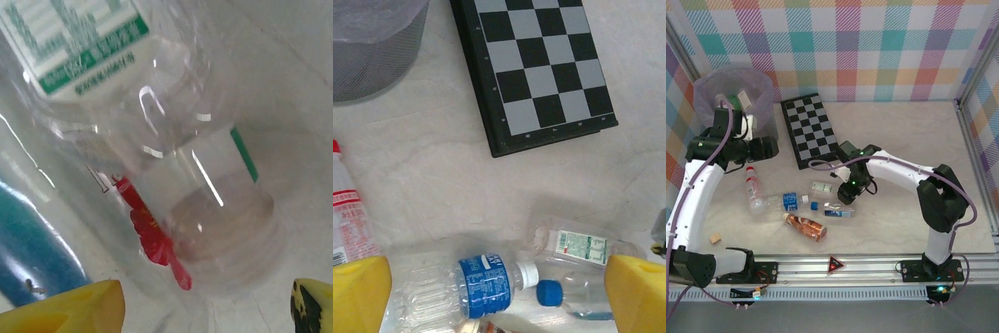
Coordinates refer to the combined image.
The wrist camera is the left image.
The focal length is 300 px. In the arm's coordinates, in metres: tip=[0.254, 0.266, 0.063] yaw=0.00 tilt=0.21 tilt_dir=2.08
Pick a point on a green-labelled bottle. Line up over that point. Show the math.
Green-labelled bottle: pixel (189, 151)
Spot straight below the gripper: (207, 287)
Gap right in the image ≈ -0.005 m
Gap up in the image ≈ 0.044 m
Image right, in the arm's axes = (cos(yaw), sin(yaw)) = (cos(0.00), sin(0.00)) = (1.000, 0.000)
Image up, in the arm's axes = (-sin(yaw), cos(yaw)) = (0.000, 1.000)
Move = gap right * image right + gap up * image up = -0.005 * (1.000, 0.000) + 0.044 * (0.000, 1.000) = (-0.005, 0.044) m
Target = tip + move = (0.254, 0.266) + (-0.005, 0.044) = (0.249, 0.310) m
Distance to move = sqrt((-0.005)^2 + 0.044^2) = 0.044 m
Lined up before moving (within 0.02 m)? 0.044 >= 0.02, so no
